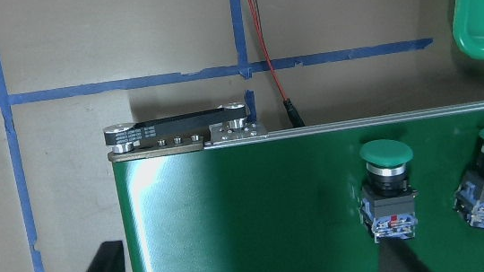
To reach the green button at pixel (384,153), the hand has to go right.
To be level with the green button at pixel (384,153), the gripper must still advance 0.166 meters.
